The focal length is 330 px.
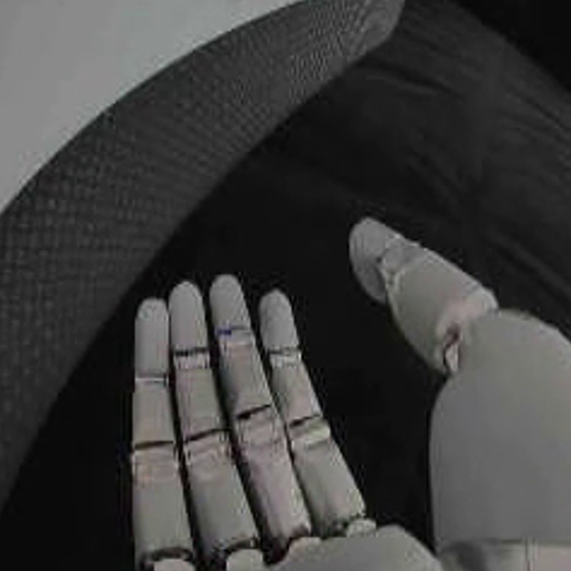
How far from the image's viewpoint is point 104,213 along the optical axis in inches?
8.57

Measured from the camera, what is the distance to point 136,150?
0.724ft

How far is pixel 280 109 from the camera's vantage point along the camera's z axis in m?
0.40

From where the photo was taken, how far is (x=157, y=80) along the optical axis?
0.678 feet

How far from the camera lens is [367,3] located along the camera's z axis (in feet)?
1.48

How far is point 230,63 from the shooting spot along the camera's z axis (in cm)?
26.6

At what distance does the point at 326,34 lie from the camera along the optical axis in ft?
1.31

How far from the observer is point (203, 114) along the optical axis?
27.1cm

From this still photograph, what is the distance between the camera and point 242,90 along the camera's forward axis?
0.30 m
